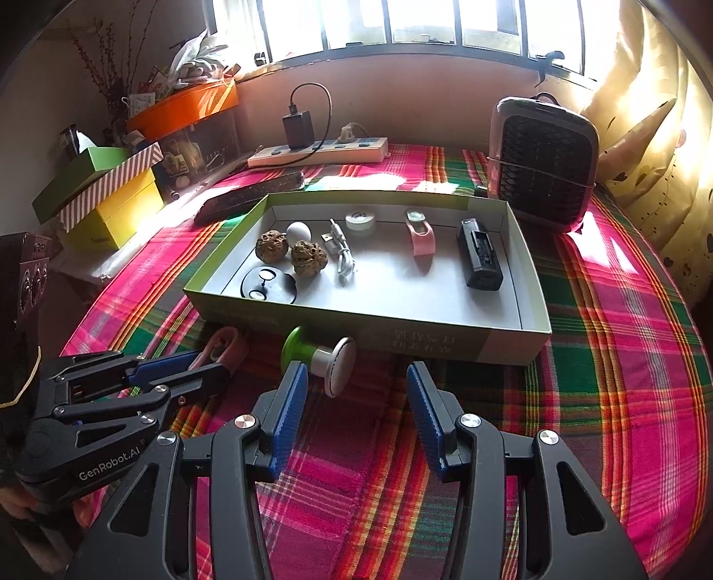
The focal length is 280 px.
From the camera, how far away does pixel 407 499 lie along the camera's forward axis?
0.345 feet

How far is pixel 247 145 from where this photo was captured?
59.4 cm

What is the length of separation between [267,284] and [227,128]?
565mm

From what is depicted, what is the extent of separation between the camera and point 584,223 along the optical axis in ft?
0.807

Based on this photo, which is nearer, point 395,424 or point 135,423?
point 135,423

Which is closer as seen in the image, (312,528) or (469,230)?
(312,528)

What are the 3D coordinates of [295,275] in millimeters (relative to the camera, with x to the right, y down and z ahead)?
(-48, -19, 221)

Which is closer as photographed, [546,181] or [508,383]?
[508,383]

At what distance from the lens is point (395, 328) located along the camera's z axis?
14.1 cm

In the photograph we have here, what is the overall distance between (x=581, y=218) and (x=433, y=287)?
0.189 meters

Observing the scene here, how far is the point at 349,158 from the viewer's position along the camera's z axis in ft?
1.315

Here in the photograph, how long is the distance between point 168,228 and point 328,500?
1.366ft

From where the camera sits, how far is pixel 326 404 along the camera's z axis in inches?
5.75

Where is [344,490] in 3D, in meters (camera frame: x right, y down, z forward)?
(-0.005, 0.094, 0.112)

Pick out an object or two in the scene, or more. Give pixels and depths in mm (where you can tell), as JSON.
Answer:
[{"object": "green-and-white spool", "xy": [319, 357], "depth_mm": 138}, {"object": "plaid cloth", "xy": [602, 357]}, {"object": "power strip", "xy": [319, 154], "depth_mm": 410}, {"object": "small white roll", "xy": [360, 220], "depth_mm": 234}, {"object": "small heater", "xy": [544, 165], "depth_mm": 190}, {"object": "dark remote", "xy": [250, 196], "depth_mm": 333}]

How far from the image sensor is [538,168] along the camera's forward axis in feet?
0.640

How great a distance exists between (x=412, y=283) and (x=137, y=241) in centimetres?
44.3

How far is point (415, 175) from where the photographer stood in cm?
35.0
